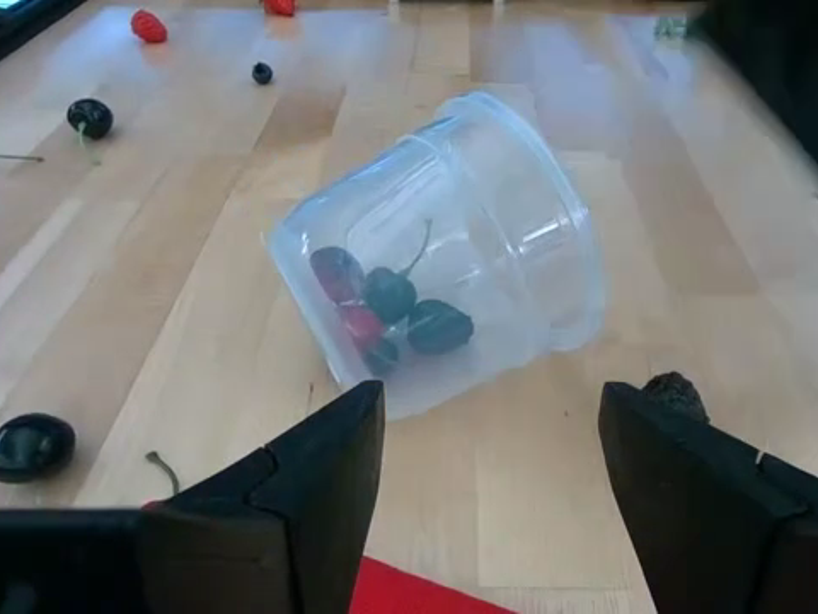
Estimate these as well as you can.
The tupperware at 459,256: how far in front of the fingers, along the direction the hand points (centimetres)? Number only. 6.2
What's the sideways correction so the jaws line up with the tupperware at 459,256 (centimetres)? left by 0.7
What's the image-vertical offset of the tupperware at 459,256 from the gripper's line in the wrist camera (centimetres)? up by 1.5
